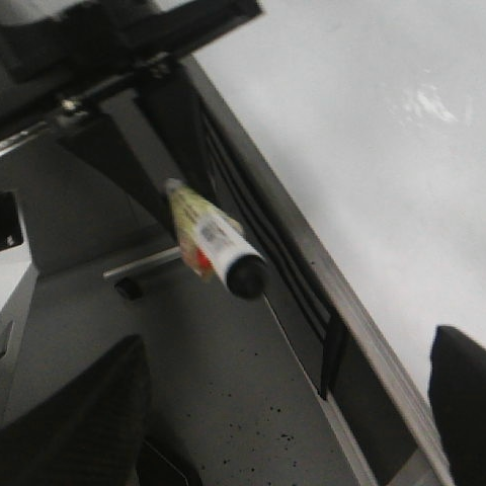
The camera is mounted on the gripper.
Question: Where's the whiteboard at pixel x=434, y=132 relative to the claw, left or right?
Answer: right

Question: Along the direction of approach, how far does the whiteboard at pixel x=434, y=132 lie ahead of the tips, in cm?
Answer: 23.6

